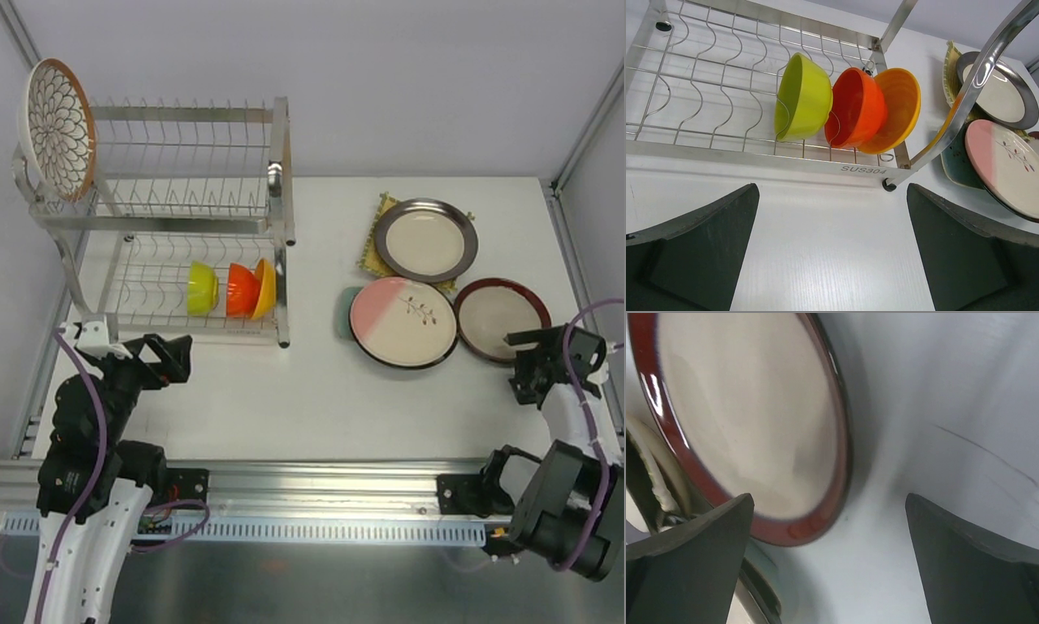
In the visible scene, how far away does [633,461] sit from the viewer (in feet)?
0.83

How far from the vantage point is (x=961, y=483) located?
0.13 meters

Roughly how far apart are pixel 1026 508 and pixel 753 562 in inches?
8.21

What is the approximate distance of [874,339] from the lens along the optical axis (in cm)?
12.3

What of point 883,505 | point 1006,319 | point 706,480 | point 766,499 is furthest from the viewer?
point 706,480

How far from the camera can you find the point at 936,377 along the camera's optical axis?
11.5 centimetres

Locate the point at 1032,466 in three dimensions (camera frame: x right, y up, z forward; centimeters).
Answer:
(7.7, 0.1, 10.9)

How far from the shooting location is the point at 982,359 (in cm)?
10.3

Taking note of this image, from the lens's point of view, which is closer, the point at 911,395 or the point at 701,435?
the point at 911,395

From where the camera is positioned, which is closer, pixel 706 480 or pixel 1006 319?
pixel 1006 319

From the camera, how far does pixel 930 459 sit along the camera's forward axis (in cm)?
13.3

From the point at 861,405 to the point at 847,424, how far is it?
1.1 centimetres

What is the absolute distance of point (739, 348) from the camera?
16.3 centimetres

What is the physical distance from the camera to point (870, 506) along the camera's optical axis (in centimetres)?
16.8

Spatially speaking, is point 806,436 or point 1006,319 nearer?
point 1006,319

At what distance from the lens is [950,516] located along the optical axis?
10.6cm

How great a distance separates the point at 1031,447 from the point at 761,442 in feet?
0.49

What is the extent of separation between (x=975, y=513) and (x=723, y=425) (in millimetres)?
173

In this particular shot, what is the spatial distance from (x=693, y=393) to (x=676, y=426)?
1.84 inches

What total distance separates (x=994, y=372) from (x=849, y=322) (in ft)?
0.21

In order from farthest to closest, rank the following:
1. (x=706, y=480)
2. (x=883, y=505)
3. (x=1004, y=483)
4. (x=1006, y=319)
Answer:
(x=706, y=480) > (x=883, y=505) > (x=1004, y=483) > (x=1006, y=319)

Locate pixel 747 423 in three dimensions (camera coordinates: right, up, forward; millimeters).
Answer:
(-57, 30, 191)

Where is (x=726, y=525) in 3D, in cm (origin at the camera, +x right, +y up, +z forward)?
(-4.1, -2.2, 11.0)
